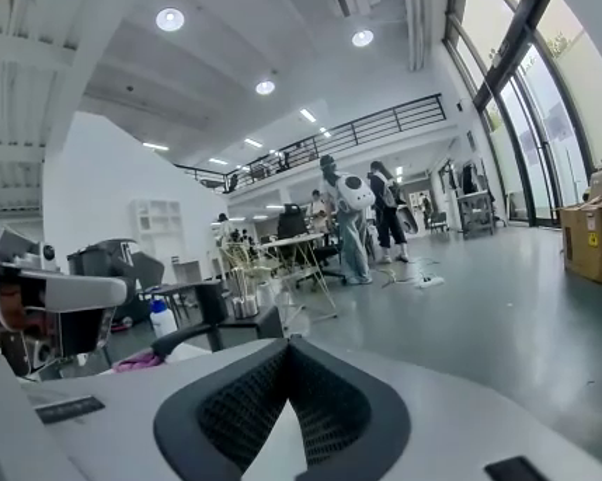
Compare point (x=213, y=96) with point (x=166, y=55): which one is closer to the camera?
Point (x=166, y=55).
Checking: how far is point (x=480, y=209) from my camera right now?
Approx. 3.23 m.
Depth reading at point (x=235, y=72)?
Approx. 4.62 m.
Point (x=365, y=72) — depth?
Approx. 4.90 m.
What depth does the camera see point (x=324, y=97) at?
Approx. 5.57 m.
